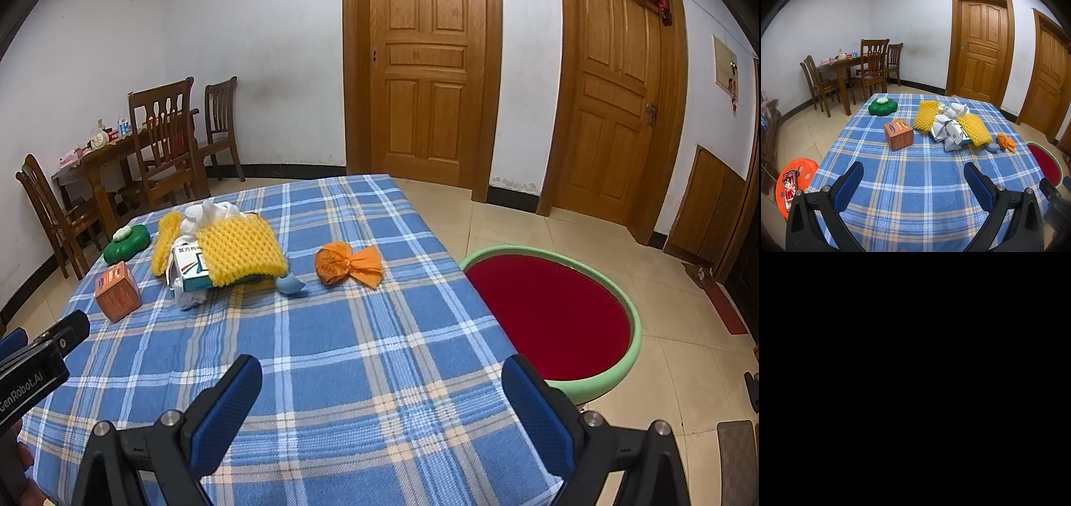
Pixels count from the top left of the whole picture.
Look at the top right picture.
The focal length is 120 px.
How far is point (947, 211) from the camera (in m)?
0.146
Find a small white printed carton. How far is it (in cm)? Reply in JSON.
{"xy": [956, 132], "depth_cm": 22.4}
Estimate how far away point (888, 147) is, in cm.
25.5
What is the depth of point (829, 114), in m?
1.349
